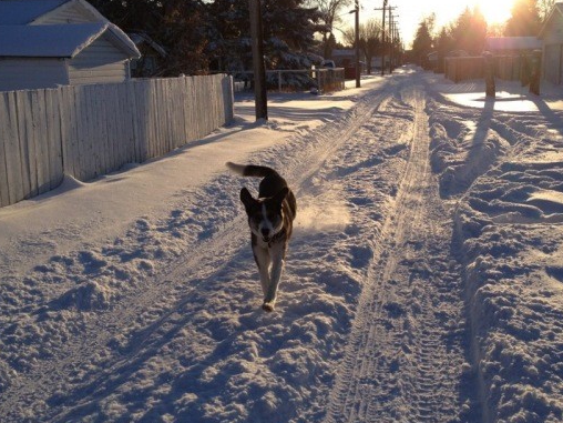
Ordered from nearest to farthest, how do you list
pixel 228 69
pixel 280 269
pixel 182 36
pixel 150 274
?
pixel 280 269
pixel 150 274
pixel 182 36
pixel 228 69

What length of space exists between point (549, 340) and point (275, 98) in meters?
31.1

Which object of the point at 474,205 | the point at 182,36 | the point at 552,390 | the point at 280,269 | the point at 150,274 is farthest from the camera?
the point at 182,36

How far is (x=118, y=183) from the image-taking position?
401 inches

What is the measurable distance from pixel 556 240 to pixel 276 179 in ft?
10.5

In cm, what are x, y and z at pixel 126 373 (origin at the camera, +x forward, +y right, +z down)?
(422, -105, 110)

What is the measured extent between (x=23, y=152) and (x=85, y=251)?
9.85 feet

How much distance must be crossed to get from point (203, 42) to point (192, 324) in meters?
27.6

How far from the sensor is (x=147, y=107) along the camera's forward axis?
13.2 metres

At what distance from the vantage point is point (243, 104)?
28164 mm

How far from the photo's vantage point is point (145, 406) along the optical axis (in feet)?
12.4

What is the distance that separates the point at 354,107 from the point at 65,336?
927 inches

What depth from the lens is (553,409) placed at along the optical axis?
138 inches

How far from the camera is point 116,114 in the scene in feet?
38.9

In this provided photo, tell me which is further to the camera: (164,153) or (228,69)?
(228,69)

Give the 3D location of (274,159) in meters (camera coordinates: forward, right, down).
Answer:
(12.82, -0.15, -1.09)

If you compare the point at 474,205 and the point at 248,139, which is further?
the point at 248,139

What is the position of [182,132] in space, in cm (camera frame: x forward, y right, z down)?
(1522, -245, -195)

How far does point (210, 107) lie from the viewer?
17.5 m

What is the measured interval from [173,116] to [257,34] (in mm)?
6114

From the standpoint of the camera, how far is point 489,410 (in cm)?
364

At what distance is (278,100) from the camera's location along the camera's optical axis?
32270mm

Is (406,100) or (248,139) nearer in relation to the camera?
(248,139)
